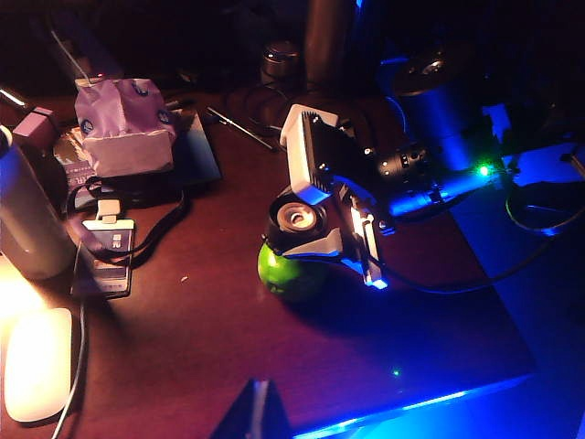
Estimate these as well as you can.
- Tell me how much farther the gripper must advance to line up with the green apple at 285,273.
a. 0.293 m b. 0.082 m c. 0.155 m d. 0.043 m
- a. 0.293 m
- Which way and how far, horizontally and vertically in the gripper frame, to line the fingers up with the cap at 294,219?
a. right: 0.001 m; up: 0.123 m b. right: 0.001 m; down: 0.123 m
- b. right: 0.001 m; down: 0.123 m
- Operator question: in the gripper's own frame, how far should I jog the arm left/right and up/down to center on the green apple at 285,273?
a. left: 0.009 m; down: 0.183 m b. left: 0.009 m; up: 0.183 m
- a. left: 0.009 m; down: 0.183 m
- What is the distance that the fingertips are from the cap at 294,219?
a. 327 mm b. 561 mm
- a. 327 mm
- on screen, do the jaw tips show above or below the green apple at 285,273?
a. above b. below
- b. below
